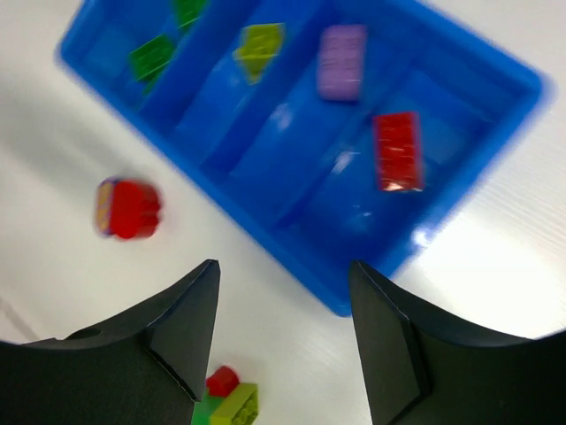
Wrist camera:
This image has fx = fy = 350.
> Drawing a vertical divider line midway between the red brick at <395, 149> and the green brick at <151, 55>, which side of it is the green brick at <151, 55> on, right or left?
left
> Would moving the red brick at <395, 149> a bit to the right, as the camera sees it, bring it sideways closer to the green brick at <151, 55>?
no
